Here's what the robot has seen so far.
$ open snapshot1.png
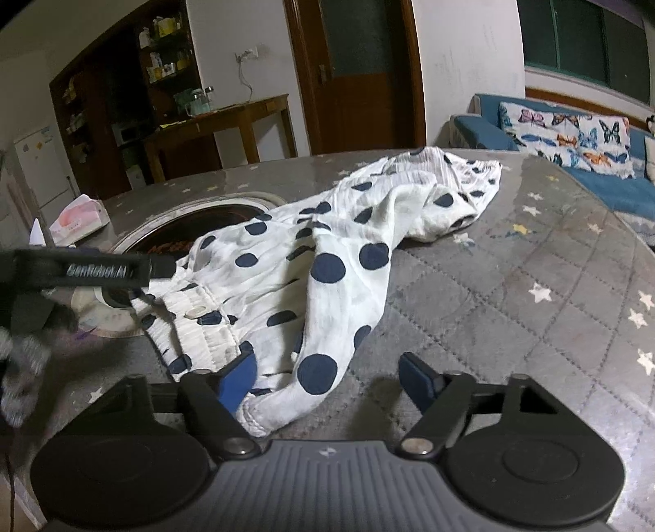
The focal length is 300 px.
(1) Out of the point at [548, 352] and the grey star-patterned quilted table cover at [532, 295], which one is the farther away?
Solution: the grey star-patterned quilted table cover at [532, 295]
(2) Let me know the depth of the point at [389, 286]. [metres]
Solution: about 0.232 m
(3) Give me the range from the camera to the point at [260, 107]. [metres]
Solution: about 1.542 m
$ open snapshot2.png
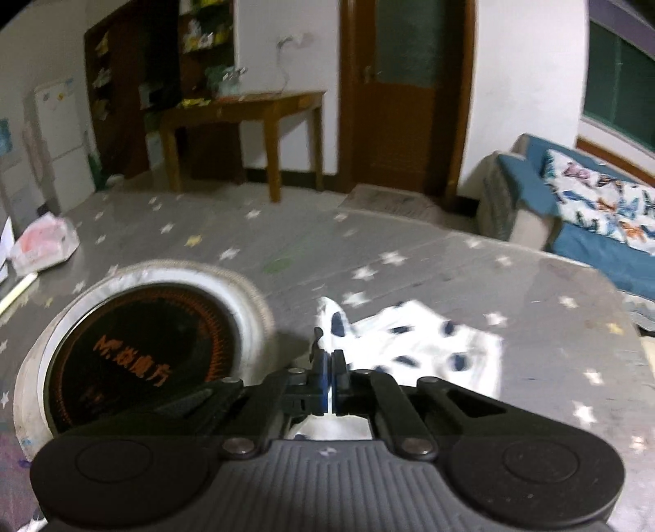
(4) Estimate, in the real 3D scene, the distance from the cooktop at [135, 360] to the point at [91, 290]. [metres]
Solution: about 0.171 m
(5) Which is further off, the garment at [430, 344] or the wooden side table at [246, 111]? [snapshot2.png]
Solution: the wooden side table
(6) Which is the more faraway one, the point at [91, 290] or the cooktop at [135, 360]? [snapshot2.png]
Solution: the point at [91, 290]
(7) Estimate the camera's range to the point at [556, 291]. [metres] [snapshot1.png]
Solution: about 0.194 m
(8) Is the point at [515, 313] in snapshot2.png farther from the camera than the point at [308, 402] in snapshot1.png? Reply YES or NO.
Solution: YES
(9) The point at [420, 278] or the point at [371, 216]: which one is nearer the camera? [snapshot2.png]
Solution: the point at [420, 278]
